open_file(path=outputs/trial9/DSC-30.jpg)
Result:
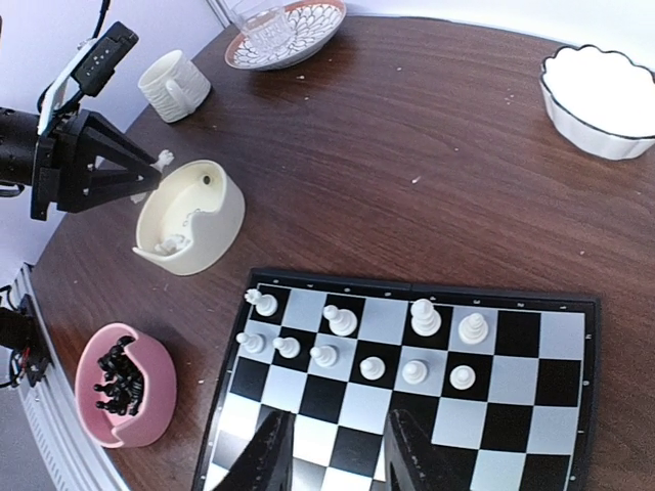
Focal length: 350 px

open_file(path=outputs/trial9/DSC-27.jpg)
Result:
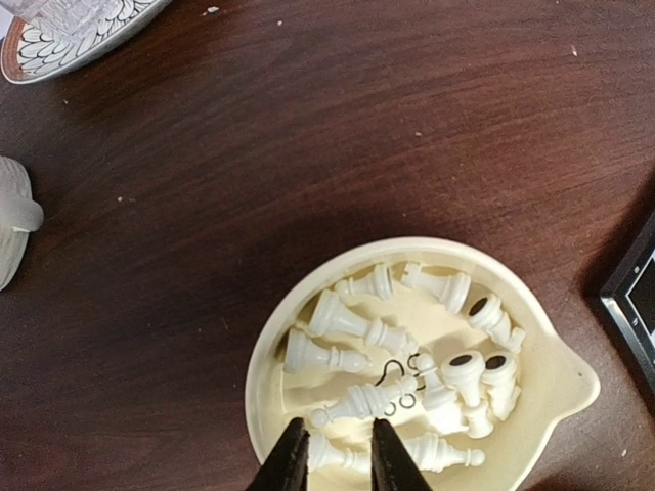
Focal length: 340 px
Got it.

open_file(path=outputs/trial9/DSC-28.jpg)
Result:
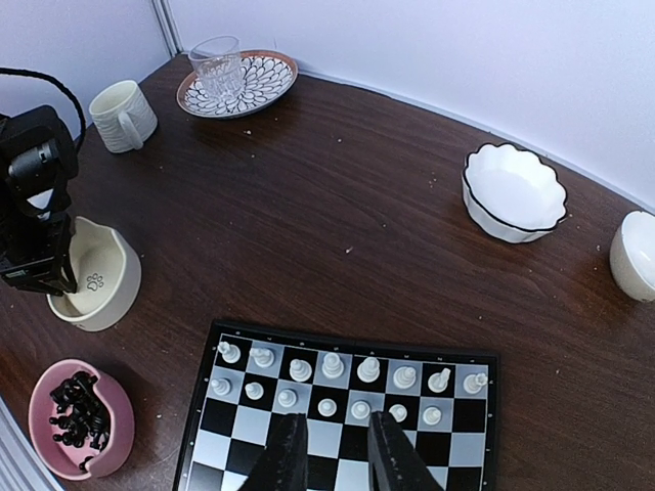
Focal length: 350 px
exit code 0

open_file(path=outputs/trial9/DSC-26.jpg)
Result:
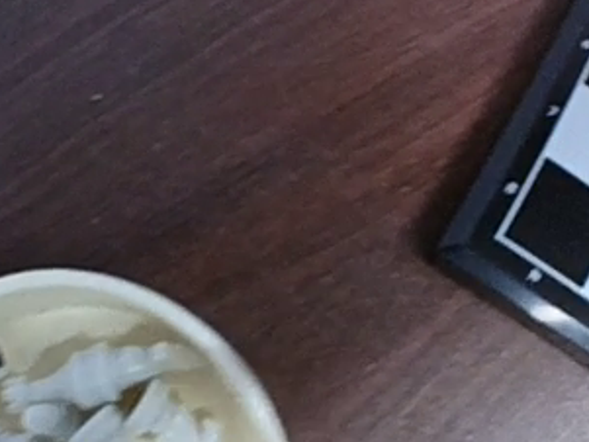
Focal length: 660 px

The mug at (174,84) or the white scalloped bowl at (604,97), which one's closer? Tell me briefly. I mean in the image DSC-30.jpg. The white scalloped bowl, by the look of it.
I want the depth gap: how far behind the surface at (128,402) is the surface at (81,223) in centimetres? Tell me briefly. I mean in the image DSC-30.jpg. The surface at (81,223) is farther by 21.1cm.
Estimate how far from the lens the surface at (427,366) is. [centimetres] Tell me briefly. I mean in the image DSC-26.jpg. Its depth is about 20.2cm.
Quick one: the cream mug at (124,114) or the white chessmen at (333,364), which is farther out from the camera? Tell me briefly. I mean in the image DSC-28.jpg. The cream mug, I'd say.
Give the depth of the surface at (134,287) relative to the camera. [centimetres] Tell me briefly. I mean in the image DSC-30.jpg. It's roughly 36.9cm from the lens.
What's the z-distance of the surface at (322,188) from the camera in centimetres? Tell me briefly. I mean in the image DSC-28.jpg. Its depth is about 42.8cm.
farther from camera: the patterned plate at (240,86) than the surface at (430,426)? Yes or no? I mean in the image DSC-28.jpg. Yes.
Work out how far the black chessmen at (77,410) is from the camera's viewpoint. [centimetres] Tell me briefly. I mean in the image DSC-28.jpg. Somewhere near 26.1cm.
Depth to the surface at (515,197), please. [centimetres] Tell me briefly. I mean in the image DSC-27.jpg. I'd say 16.2cm.
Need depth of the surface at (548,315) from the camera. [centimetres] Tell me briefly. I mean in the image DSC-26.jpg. It's roughly 18.9cm from the lens.
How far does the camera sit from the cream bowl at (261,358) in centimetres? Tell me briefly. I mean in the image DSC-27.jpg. About 12.3cm.
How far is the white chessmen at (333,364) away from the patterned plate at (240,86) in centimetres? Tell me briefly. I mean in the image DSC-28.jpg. I get 46.4cm.
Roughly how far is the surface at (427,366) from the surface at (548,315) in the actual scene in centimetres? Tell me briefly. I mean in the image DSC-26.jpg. roughly 4.1cm
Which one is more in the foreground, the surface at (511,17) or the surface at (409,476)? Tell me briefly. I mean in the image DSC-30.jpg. The surface at (409,476) sits closer.
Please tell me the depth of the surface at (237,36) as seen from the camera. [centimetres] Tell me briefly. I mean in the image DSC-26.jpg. Roughly 22.6cm.
